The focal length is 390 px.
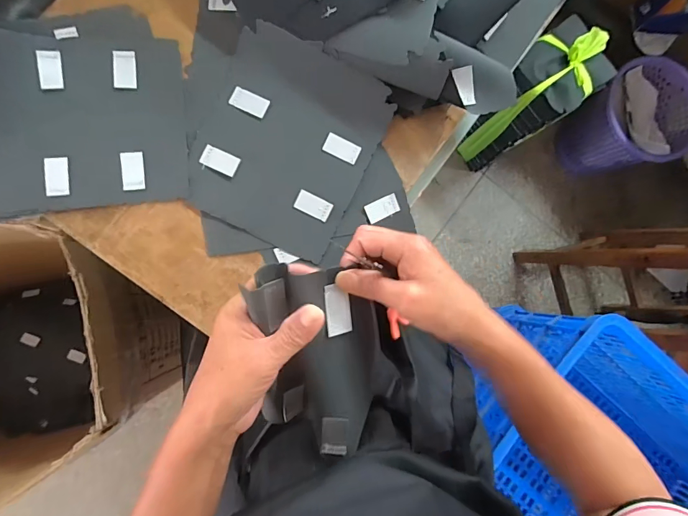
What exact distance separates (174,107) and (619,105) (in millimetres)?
1120

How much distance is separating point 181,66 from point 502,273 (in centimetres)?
110.7

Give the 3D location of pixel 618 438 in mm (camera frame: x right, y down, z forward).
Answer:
(211, 139, 295)

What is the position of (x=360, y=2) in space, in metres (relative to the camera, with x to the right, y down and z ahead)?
(0.016, -0.235, 0.357)

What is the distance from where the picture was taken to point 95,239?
1.240 ft

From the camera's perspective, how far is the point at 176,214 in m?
0.385

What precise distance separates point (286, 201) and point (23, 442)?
0.969 meters

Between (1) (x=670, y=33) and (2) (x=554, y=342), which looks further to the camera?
(1) (x=670, y=33)

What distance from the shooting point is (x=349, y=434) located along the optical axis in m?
0.310

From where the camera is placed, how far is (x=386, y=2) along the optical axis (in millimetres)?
357

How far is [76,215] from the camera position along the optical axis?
1.237 ft

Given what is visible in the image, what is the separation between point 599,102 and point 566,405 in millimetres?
1087

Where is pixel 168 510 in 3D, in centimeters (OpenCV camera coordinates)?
(-10.9, 15.7, 24.3)

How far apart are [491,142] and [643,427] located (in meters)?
0.789

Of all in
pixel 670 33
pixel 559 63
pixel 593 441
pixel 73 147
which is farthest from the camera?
pixel 670 33

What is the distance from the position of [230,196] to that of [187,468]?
0.242 m

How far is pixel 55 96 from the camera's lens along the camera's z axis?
1.245 ft

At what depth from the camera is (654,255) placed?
784 mm

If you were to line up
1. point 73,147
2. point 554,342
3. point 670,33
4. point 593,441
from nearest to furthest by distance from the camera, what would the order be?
point 593,441 → point 73,147 → point 554,342 → point 670,33

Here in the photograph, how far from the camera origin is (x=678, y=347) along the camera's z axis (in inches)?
31.38

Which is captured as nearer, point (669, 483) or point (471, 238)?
point (669, 483)

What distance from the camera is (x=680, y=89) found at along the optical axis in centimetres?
109.6

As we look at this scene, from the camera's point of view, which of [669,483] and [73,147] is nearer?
[73,147]
